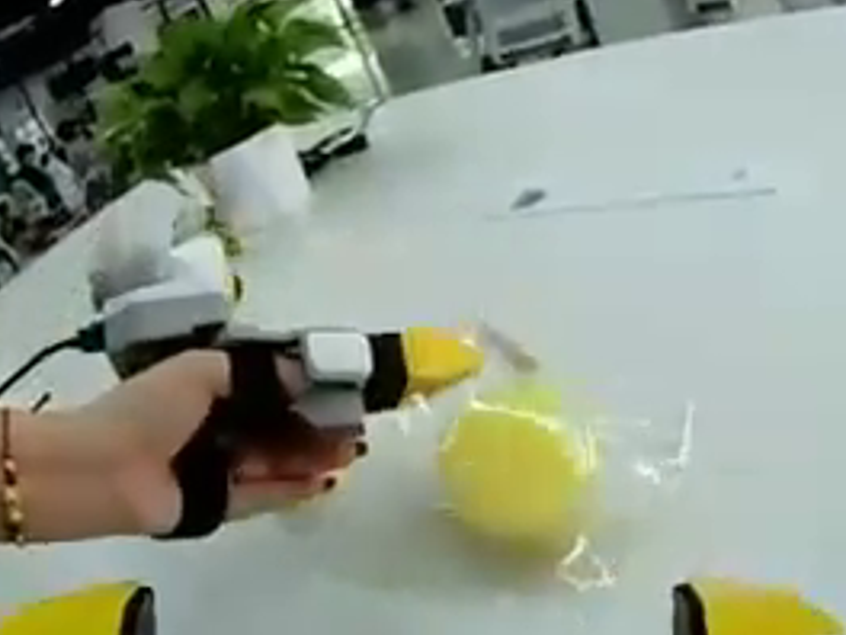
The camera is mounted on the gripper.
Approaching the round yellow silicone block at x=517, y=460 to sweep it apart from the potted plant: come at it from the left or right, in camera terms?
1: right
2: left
2

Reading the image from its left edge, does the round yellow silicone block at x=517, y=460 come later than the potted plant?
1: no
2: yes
2

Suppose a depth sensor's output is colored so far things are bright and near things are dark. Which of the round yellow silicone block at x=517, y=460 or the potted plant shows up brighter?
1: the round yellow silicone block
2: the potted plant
2

